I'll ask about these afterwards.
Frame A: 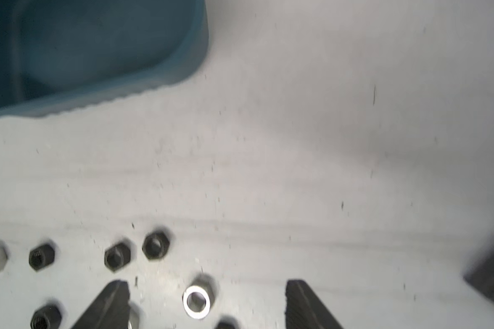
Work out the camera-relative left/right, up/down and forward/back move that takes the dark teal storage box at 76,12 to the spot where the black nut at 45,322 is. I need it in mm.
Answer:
13 millimeters left, 293 millimeters down, 36 millimeters back.
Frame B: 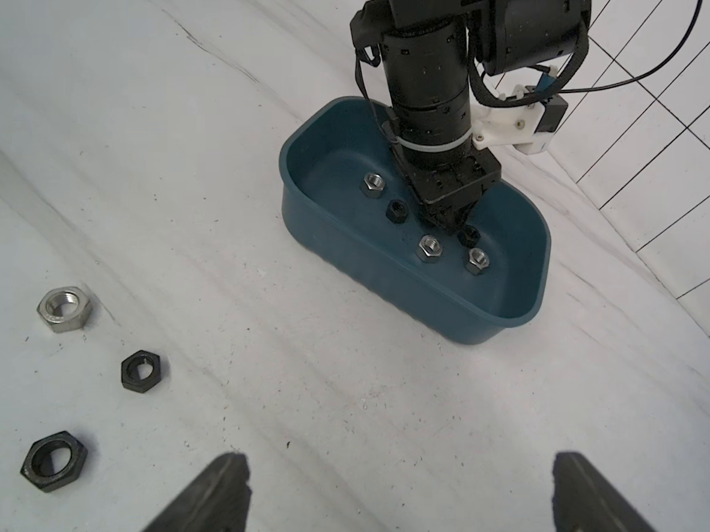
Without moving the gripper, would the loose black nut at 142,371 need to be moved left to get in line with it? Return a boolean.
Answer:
False
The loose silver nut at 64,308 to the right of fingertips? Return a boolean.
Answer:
False
